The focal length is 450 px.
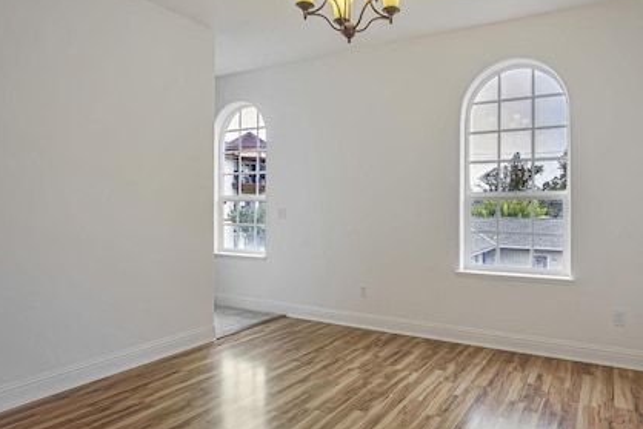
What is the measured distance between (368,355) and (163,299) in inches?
68.1

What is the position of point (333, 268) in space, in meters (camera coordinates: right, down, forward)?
(0.15, 0.56, 4.75)

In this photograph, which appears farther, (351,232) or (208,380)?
(351,232)

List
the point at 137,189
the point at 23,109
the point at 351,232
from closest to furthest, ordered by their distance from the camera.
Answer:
the point at 23,109 < the point at 137,189 < the point at 351,232

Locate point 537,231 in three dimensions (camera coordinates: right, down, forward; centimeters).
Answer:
(185, 15, 362)

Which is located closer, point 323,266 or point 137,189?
point 137,189

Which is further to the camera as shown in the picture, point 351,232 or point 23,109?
point 351,232

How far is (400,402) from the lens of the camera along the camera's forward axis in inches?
109

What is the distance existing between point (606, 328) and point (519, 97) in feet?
6.66

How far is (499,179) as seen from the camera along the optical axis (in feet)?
12.6

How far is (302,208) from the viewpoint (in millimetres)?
5000

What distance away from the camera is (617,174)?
10.4 feet

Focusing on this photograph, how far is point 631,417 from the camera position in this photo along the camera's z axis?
7.80 feet

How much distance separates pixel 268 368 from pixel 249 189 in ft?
8.87

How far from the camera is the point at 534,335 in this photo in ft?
11.5

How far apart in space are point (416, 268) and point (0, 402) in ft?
10.2

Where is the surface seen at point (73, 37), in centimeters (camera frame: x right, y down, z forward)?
(-164, -119, 329)

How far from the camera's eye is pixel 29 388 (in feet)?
10.1

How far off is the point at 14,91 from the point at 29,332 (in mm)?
1489

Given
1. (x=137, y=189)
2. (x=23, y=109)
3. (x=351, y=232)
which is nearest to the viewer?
(x=23, y=109)

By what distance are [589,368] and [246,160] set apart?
428 centimetres

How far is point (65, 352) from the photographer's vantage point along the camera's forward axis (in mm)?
3268

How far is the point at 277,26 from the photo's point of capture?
161 inches
